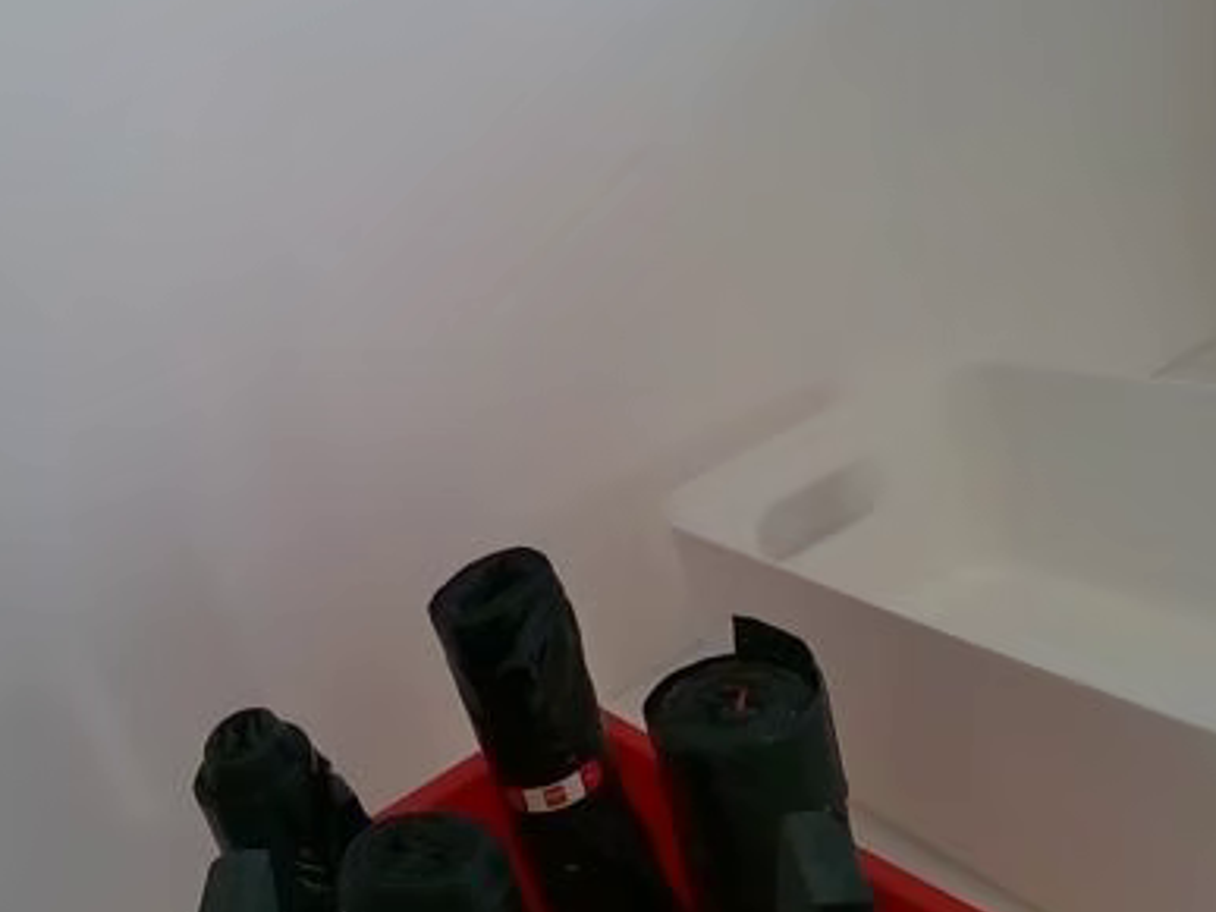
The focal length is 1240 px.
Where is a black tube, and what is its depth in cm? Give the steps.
Location: (504, 617)
Opposite edges: (501, 784), (603, 745)
Apparent size = √((603 - 501)² + (784 - 745)²) = 109 px
Actual size ≈ 3.7 cm
Depth = focal length × actual size / apparent size = 1240 × 3.7 / 109 = 42.1 cm
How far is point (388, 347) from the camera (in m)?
0.545
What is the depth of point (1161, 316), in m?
0.807
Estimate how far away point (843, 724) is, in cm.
46.4
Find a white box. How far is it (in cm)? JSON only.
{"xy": [1139, 627], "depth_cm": 55.0}
